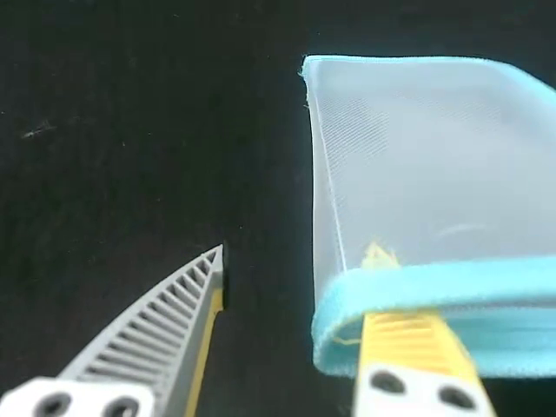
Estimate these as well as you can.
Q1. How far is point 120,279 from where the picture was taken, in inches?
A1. Close to 9.3 in.

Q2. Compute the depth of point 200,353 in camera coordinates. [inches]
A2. 3.9 in or so.

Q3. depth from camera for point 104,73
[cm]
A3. It's roughly 30.4 cm from the lens.

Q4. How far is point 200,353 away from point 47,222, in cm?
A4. It comes to 20.0 cm.

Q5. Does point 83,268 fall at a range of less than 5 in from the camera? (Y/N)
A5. N

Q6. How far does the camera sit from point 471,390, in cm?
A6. I'd say 7.2 cm.

